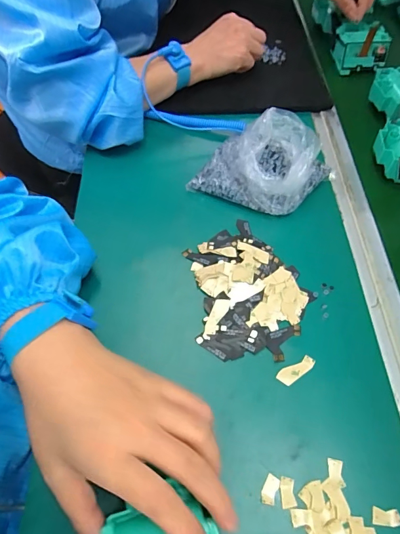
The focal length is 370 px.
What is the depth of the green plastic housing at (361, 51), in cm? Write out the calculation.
Endpoints: (331, 51), (388, 50)
Real span ≈ 9.2 cm
Span in pixels = √((388 − 331)² + (51 − 50)²) = 57 px
Depth = focal length × real span ÷ span in pixels = 370 × 9.2 ÷ 57 = 59.7 cm
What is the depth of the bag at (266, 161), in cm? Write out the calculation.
Endpoints: (295, 113), (214, 196)
Real span ≈ 13.6 cm
Span in pixels = √((295 − 214)² + (196 − 113)²) = 116 px
Depth = focal length × real span ÷ span in pixels = 370 × 13.6 ÷ 116 = 43.4 cm
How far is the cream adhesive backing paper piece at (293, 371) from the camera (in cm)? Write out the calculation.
Endpoints: (280, 382), (311, 357)
Real span ≈ 3.6 cm
Span in pixels = √((311 − 280)² + (382 − 357)²) = 40 px
Depth = focal length × real span ÷ span in pixels = 370 × 3.6 ÷ 40 = 33.3 cm
